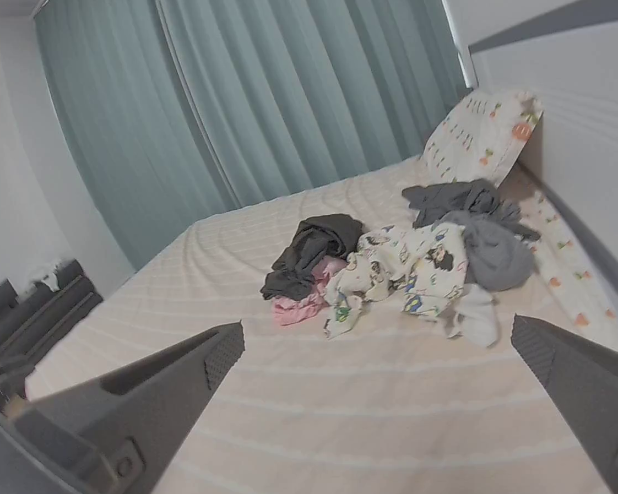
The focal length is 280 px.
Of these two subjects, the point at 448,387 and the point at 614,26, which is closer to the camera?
the point at 614,26

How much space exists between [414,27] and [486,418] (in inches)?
67.77

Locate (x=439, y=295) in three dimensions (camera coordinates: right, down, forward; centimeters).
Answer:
(23.0, 9.5, 48.2)

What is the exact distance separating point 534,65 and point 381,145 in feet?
3.939

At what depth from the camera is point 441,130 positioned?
102.3 centimetres

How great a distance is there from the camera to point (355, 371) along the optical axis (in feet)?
1.599

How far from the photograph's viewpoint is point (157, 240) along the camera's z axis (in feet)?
8.286

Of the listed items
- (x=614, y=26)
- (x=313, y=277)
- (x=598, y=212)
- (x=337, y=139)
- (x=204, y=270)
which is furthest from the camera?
(x=337, y=139)

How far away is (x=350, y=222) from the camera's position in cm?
77.6

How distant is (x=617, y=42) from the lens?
15.6cm

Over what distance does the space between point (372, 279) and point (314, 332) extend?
16.8 centimetres

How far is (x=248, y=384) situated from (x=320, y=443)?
21.3 cm

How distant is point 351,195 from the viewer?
1.216 meters

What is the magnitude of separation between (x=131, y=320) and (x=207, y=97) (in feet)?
4.570

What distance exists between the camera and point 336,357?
533 mm

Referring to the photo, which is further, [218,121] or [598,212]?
[218,121]

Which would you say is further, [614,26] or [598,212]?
[598,212]

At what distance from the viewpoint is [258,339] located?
67.8 cm

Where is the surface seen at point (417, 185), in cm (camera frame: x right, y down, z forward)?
(39.1, -21.5, 96.5)

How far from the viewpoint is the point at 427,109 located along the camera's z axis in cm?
146.3

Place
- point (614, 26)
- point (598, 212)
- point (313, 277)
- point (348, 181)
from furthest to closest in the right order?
point (348, 181) → point (313, 277) → point (598, 212) → point (614, 26)

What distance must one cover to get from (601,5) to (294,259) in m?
0.777

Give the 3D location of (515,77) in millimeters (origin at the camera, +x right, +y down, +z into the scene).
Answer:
(554, -446, 547)
